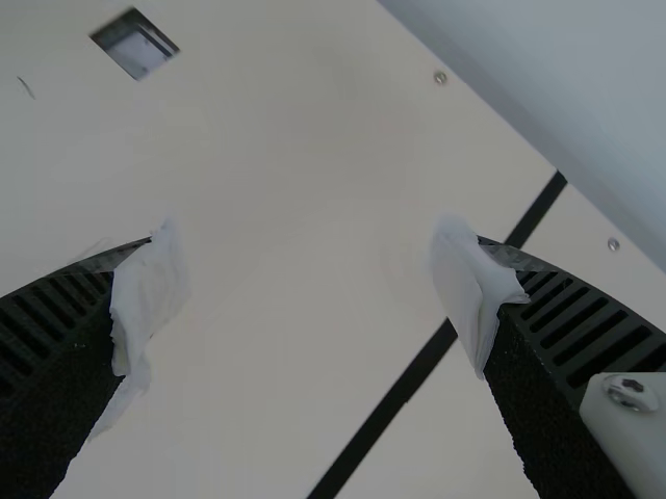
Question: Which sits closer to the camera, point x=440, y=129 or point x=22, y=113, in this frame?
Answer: point x=22, y=113

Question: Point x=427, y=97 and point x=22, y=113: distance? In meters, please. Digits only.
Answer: 0.372

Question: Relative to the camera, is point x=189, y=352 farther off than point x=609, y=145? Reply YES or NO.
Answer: NO

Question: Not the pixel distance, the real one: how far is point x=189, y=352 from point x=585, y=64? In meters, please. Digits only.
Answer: 0.444

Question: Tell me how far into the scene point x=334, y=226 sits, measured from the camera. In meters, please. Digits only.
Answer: 0.374

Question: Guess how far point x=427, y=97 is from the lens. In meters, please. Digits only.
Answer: 0.423

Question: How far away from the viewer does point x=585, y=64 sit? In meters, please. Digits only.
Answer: 0.384

